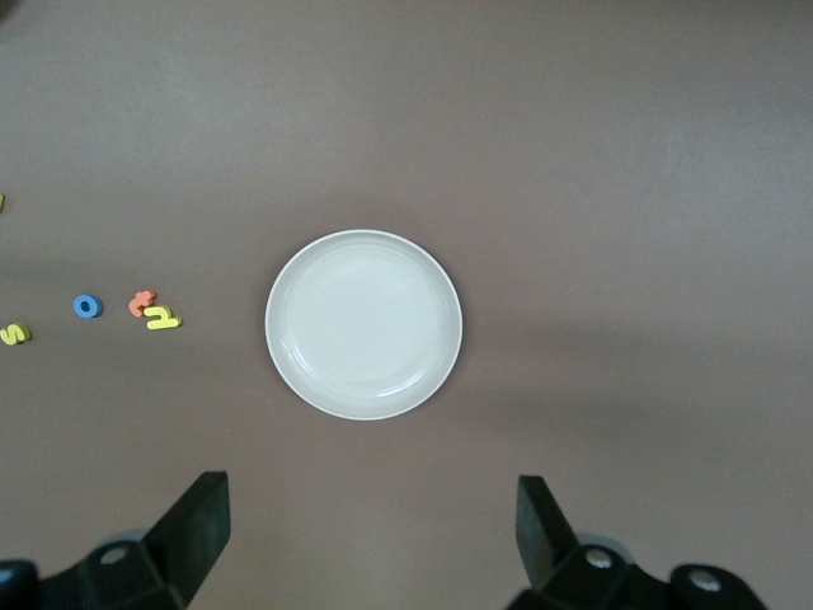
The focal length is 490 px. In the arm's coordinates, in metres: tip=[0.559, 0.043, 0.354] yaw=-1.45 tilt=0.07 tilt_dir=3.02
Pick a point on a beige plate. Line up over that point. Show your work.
Beige plate: pixel (363, 323)
Spot straight below the gripper: (401, 302)
Error right in the picture ≈ -0.040 m
Error up in the picture ≈ -0.022 m
Picture right, in the arm's axes = (cos(yaw), sin(yaw)) = (cos(-1.45), sin(-1.45)) = (0.121, -0.993)
Picture up, in the arm's axes = (-sin(yaw), cos(yaw)) = (0.993, 0.121)
Move = error right × picture right + error up × picture up = -0.040 × (0.121, -0.993) + (-0.022) × (0.993, 0.121) = (-0.027, 0.037) m
Target = tip + move = (0.559, 0.043) + (-0.027, 0.037) = (0.532, 0.080) m
Distance to move = √((-0.027)² + 0.037²) = 0.046 m
Lined up already (within 0.02 m)? 0.046 ≥ 0.02, so no
